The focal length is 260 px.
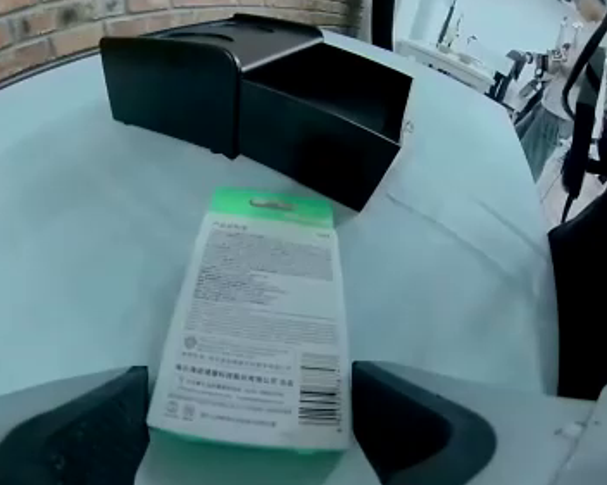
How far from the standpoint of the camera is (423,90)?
48.5 centimetres

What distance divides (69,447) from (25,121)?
342mm

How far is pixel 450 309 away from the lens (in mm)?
155

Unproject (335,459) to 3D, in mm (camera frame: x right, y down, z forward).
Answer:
(18, 92, 94)

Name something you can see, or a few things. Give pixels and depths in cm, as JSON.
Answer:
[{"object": "bandage box", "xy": [257, 308], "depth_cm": 10.6}]

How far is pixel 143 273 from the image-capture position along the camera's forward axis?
11.9cm

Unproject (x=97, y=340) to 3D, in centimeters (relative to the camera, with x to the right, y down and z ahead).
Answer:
(-9.3, 4.7, 9.1)

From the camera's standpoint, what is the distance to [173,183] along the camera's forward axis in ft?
0.54

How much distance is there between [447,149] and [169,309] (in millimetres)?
349

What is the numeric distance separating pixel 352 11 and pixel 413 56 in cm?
47.0

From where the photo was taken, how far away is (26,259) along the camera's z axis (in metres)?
0.10

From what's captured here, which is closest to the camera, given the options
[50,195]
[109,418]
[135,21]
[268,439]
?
[109,418]

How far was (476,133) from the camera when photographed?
39.3cm

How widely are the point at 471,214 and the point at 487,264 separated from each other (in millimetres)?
57

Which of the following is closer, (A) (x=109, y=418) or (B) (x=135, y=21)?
(A) (x=109, y=418)

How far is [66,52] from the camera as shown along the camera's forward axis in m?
0.30

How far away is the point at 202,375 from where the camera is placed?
3.40 inches

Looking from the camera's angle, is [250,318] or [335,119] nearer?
[250,318]
